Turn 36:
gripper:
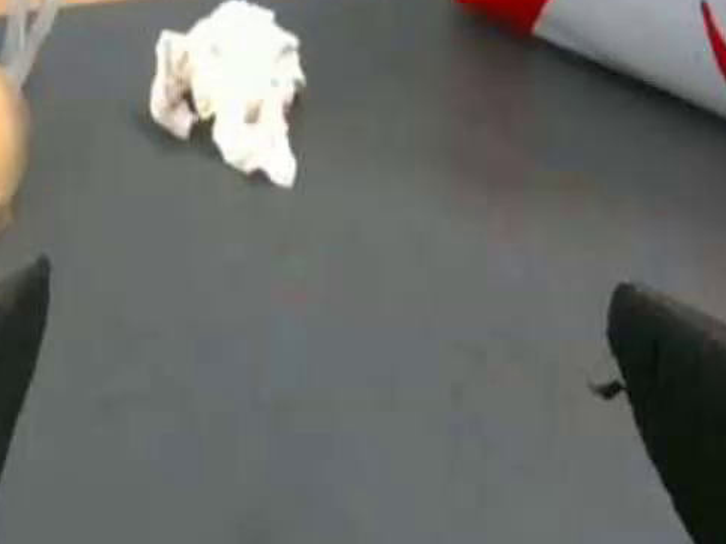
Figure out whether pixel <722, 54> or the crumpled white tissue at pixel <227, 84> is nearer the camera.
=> the crumpled white tissue at pixel <227, 84>
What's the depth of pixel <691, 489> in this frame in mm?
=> 109 millimetres
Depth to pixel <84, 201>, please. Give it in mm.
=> 271 millimetres
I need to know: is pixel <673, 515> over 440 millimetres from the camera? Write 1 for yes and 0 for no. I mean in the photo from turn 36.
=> 0
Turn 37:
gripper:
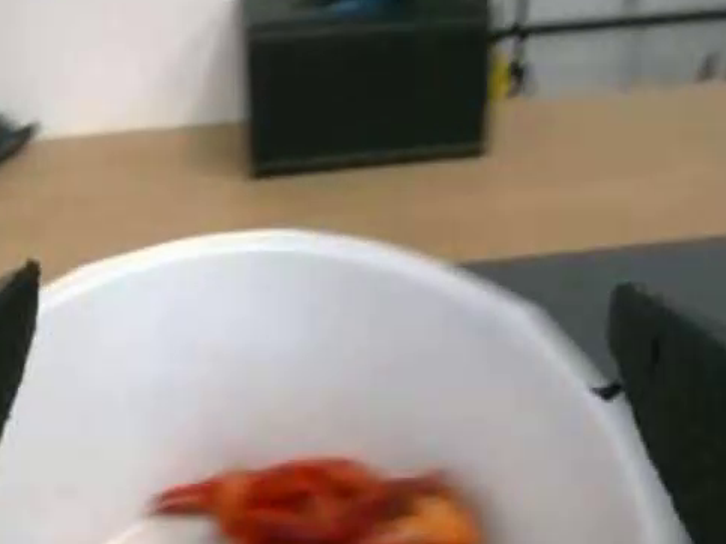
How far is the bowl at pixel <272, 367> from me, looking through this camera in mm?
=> 312 millimetres
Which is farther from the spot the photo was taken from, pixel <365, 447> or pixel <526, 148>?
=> pixel <526, 148>
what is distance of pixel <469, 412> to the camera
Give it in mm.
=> 278 millimetres
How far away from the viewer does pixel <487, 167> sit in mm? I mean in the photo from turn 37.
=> 626 millimetres
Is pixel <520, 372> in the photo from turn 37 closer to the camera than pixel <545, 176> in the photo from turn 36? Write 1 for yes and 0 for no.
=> 1
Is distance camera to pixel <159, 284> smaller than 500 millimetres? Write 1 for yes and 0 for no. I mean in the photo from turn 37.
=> 1
